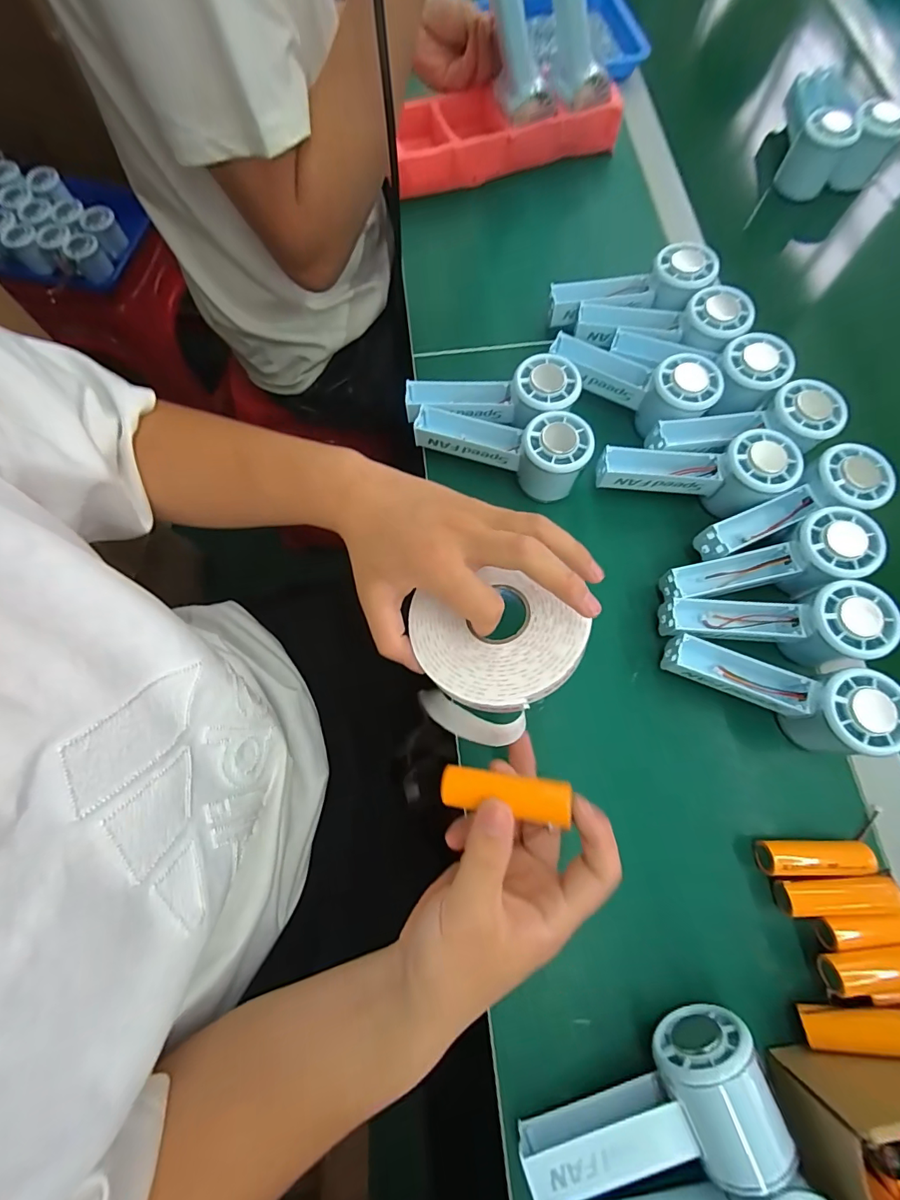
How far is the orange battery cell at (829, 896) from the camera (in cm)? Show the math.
Edge pixels: (776, 900), (899, 892)
Physical size: about 8.5 cm
Size in pixels = sqrt((899 - 776)^2 + (900 - 892)^2) = 123 px
Focal length: about 460 px
Depth = focal length * physical size / size in pixels = 460 * 8.5 / 123 = 31.8 cm
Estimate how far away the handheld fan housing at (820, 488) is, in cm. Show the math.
Edge pixels: (693, 540), (895, 476)
Physical size: about 17.3 cm
Size in pixels = sqrt((895 - 693)^2 + (540 - 476)^2) = 212 px
Depth = focal length * physical size / size in pixels = 460 * 17.3 / 212 = 37.5 cm
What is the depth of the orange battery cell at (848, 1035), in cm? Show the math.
Edge pixels: (801, 1026), (899, 1033)
Physical size: about 6.0 cm
Size in pixels = sqrt((899 - 801)^2 + (1033 - 1026)^2) = 98 px
Depth = focal length * physical size / size in pixels = 460 * 6.0 / 98 = 28.2 cm
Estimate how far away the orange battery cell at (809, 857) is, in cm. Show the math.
Edge pixels: (755, 859), (878, 859)
Physical size: about 8.6 cm
Size in pixels = 878 - 755 = 123 px
Depth = focal length * physical size / size in pixels = 460 * 8.6 / 123 = 32.2 cm
